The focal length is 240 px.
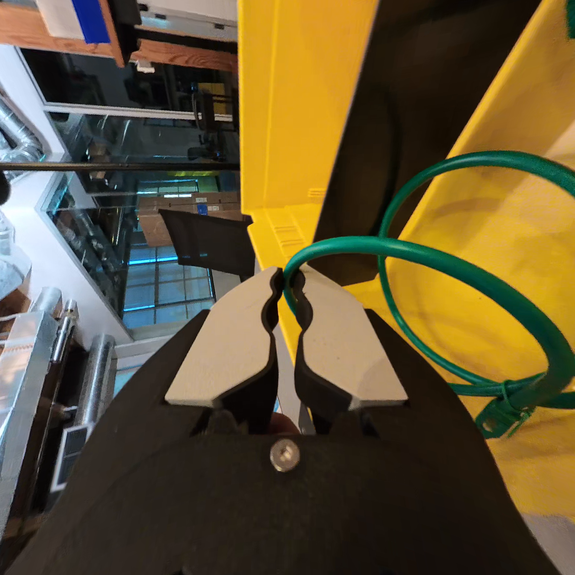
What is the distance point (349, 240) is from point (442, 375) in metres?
0.134

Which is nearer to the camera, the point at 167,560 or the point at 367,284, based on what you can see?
the point at 167,560

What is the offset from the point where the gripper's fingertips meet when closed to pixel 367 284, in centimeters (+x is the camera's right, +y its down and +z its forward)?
(7.2, 0.8, 7.4)

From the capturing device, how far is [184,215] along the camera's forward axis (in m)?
0.942

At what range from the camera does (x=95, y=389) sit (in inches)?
145.23

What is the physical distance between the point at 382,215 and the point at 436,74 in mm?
75

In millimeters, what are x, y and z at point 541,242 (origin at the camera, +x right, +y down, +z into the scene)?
(120, -21, 114)

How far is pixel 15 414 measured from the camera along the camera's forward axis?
229.6cm

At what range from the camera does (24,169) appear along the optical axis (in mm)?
1309

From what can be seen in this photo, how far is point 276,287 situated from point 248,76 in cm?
19.8

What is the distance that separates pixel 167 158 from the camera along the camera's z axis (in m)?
4.315

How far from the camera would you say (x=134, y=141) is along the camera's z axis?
162.06 inches

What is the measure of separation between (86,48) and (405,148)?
9.215ft

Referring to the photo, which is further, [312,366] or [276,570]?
[312,366]

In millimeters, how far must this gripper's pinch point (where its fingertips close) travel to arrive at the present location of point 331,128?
187

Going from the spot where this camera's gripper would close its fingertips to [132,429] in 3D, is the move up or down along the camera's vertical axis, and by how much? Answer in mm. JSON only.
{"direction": "down", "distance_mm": 44}

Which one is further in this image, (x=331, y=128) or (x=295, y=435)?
(x=331, y=128)

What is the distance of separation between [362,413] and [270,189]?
0.849 feet

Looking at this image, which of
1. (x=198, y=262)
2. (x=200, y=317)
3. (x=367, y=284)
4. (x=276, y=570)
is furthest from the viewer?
(x=198, y=262)

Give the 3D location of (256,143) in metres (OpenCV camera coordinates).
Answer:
(-0.031, -0.143, 0.239)

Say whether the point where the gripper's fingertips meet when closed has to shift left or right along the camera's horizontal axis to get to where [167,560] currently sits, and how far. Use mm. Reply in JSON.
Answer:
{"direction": "left", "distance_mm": 19}

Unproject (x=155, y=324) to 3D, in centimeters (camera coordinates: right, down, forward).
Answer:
(-269.1, 75.6, 493.2)

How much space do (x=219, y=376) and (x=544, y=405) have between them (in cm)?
12.2

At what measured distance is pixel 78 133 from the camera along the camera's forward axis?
11.699 ft

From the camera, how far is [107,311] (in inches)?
151.13

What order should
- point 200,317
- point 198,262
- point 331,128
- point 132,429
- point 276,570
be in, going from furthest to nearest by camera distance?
point 198,262, point 331,128, point 200,317, point 132,429, point 276,570

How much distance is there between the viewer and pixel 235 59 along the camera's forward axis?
79.76 inches
